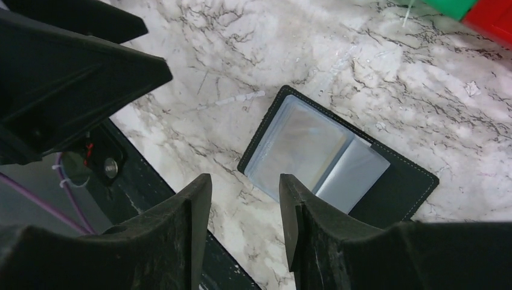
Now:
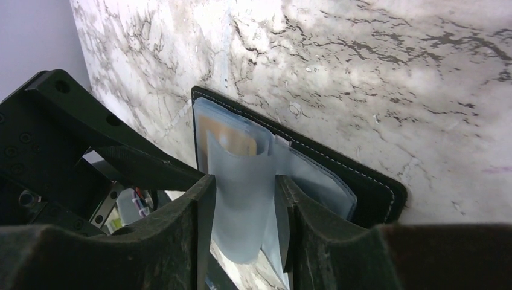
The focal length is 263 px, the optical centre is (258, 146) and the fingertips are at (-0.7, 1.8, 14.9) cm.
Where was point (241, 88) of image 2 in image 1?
[336, 101]
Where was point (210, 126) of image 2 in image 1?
[302, 118]
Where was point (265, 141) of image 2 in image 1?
[352, 139]
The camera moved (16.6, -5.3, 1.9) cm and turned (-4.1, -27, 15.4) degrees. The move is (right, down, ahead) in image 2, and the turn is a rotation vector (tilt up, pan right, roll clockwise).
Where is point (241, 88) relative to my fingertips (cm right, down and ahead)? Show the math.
Same point in image 1: (336, 101)
Lens distortion: small
With the camera's turn undone = (336, 101) rotated by (4.1, 27, -15.4) degrees = (484, 18)
Disparity in x = 484 - 241 = 243 px
Pixels from centre = 484 - 258 = 226 px
Depth = (focal length · move right - pixels from centre · move ahead) / disparity = (263 · 16.6 - 226 · 1.9) / 243 = (4365.8 - 429.4) / 243 = 3936.4 / 243 = 16.2 cm
Right of the camera = (x - centre x) · depth / focal length = (241 - 258) · 16.2 / 263 = -1.0 cm
Down from the camera = (y - centre y) · depth / focal length = (88 - 146) · 16.2 / 263 = -3.6 cm
Offset = (right, down, depth) - fingertips = (-1.0, -3.6, 16.2) - (-0.7, 1.8, 14.9) = (-0.3, -5.4, 1.3) cm
Between the fingers? no
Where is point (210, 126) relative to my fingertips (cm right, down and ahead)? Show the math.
Same point in image 1: (302, 118)
Lens distortion: small
With the camera's turn undone = (302, 118) rotated by (4.1, 27, -15.4) degrees = (437, 58)
Disparity in x = 437 - 210 = 227 px
Pixels from centre = 437 - 258 = 179 px
Depth = (focal length · move right - pixels from centre · move ahead) / disparity = (263 · 16.6 - 179 · 1.9) / 227 = (4365.8 - 340.1) / 227 = 4025.7 / 227 = 17.7 cm
Right of the camera = (x - centre x) · depth / focal length = (210 - 258) · 17.7 / 263 = -3.2 cm
Down from the camera = (y - centre y) · depth / focal length = (126 - 146) · 17.7 / 263 = -1.3 cm
Offset = (right, down, depth) - fingertips = (-3.2, -1.3, 17.7) - (-0.7, 1.8, 14.9) = (-2.5, -3.1, 2.8) cm
Between the fingers? no
